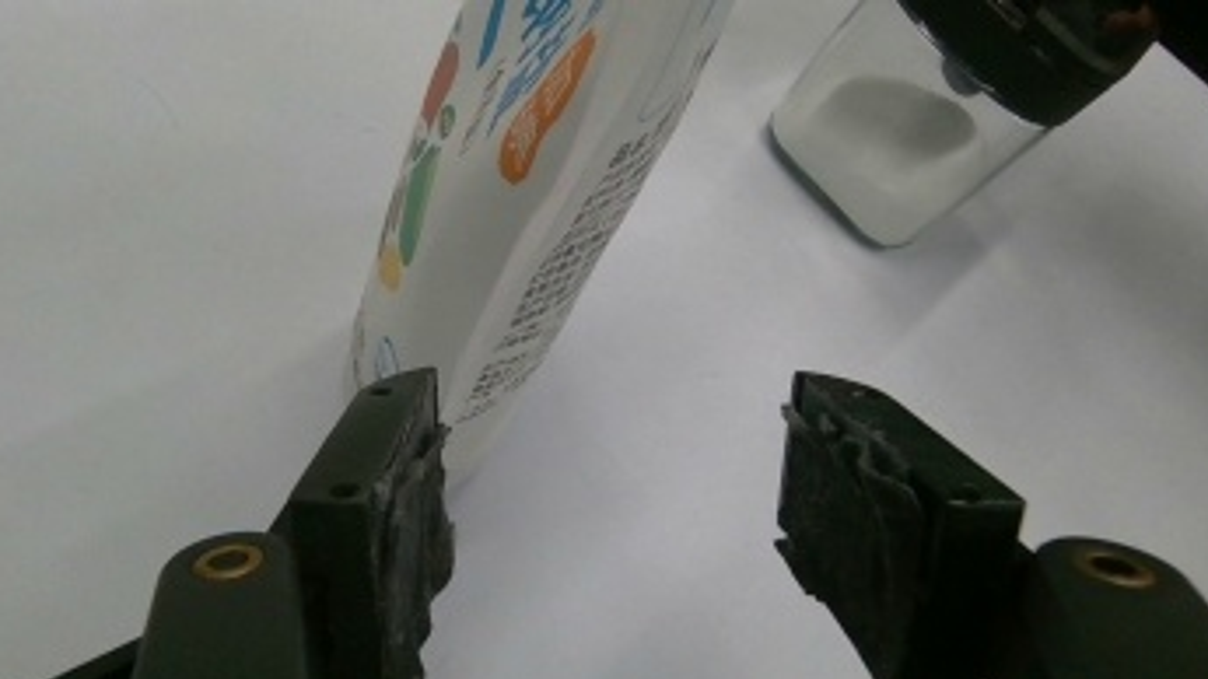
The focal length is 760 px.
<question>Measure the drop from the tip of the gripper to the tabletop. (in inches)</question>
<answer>2.7 inches</answer>
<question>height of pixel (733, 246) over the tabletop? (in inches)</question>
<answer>0.0 inches</answer>
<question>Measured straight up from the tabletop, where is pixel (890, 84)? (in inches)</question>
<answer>1.8 inches</answer>
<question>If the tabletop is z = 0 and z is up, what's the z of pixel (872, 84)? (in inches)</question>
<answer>1.7 inches</answer>
